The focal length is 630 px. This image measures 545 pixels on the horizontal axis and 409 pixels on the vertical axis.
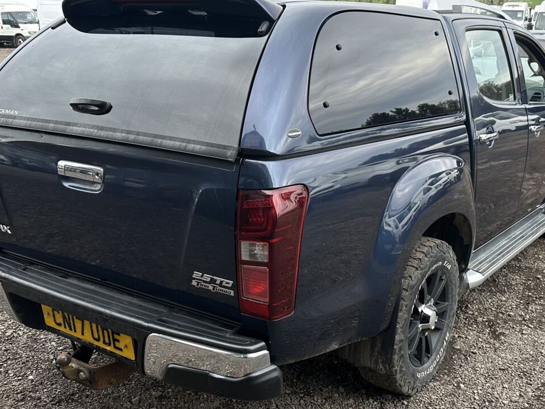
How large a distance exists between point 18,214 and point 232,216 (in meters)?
1.20

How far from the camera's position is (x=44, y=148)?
2.76 metres

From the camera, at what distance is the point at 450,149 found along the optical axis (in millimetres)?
3179

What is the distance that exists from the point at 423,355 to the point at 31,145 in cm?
214

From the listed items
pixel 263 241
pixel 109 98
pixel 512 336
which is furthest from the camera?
pixel 512 336

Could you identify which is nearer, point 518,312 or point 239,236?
point 239,236

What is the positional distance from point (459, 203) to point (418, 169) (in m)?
0.43

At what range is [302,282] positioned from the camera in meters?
2.38

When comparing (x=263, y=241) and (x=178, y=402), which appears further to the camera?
(x=178, y=402)

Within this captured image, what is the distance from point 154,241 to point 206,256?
251 mm

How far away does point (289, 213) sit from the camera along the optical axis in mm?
2267

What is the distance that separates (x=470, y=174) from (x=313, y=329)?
1448 mm

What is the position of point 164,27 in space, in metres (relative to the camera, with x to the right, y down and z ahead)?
(-0.45, -0.75, 2.77)

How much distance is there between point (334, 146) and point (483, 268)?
5.33 ft

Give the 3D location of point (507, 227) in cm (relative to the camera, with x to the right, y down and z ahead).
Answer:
(162, 16, 422)

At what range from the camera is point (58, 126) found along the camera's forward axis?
274 centimetres

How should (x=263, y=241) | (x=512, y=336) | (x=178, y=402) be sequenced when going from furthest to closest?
1. (x=512, y=336)
2. (x=178, y=402)
3. (x=263, y=241)

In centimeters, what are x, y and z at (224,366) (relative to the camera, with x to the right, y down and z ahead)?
(-17, 59, 229)

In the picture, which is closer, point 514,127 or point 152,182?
point 152,182

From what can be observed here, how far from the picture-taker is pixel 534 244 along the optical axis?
5.38 metres

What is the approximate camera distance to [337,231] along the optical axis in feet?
8.08

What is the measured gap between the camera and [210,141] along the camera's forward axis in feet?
7.67

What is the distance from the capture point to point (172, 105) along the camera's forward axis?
250cm
